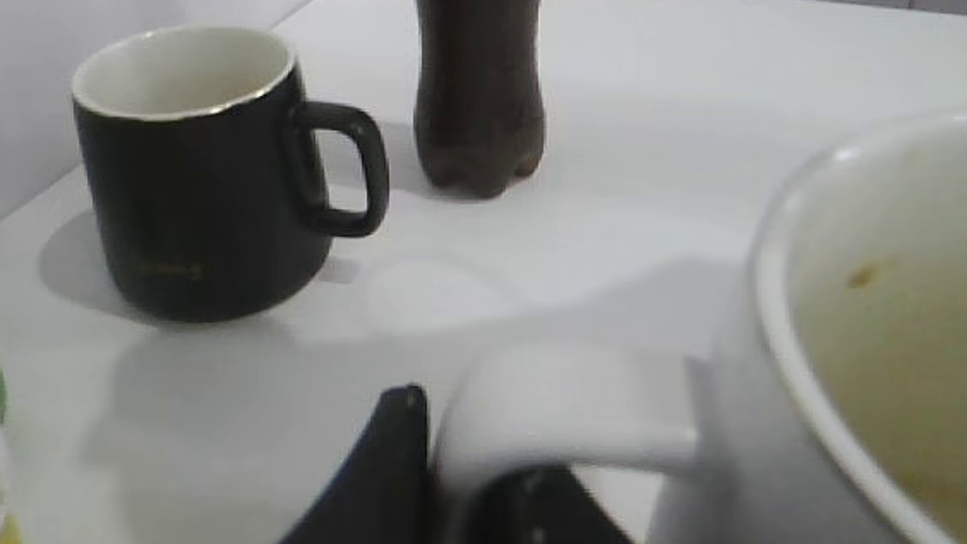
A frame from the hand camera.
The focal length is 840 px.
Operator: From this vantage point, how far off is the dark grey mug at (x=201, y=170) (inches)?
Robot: 11.5 inches
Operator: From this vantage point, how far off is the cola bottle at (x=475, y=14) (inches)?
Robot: 13.5 inches
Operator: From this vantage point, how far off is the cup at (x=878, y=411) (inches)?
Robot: 5.2 inches
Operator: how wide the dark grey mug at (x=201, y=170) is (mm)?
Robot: 106 millimeters
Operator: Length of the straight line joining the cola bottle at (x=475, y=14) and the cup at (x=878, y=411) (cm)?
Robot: 24.6 centimeters
